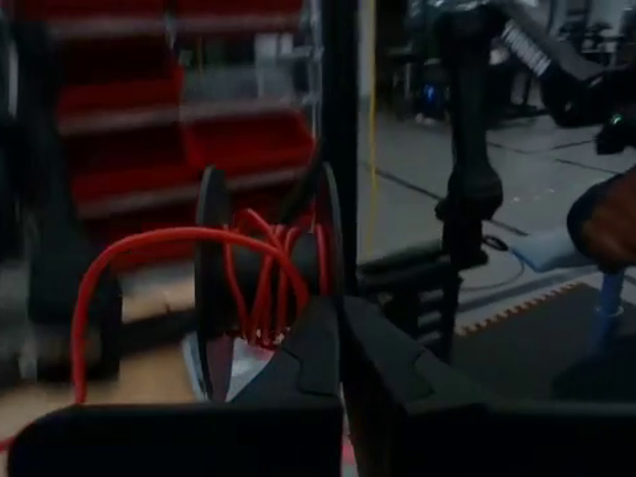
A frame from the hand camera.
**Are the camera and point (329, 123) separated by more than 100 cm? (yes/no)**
No.

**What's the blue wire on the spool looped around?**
The wire is red, not blue.

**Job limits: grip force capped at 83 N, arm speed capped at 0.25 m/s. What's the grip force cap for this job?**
The grip force is capped at 83 N.

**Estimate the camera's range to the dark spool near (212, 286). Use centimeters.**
Roughly 12.1 cm from the viewpoint.

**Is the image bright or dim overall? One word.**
Dim

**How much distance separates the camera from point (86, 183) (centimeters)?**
Close to 168.9 cm.

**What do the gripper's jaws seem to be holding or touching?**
The jaws appear to be holding or touching the black spool wound with red wire.

